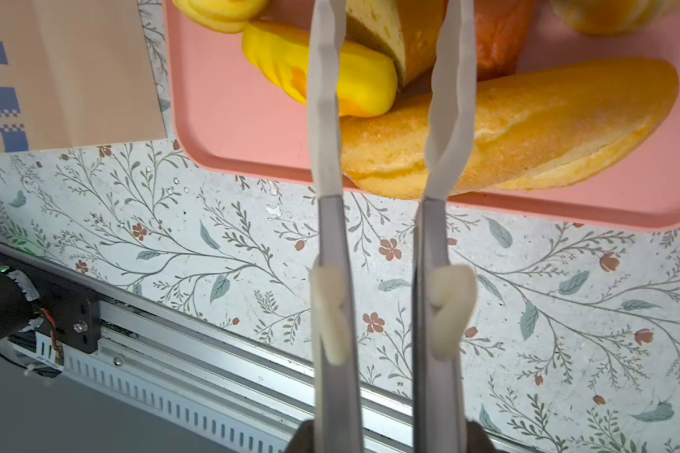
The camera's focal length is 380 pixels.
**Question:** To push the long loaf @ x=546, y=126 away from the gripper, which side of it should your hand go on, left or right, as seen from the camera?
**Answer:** Left.

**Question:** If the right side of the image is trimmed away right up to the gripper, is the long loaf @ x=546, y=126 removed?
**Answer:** Yes.

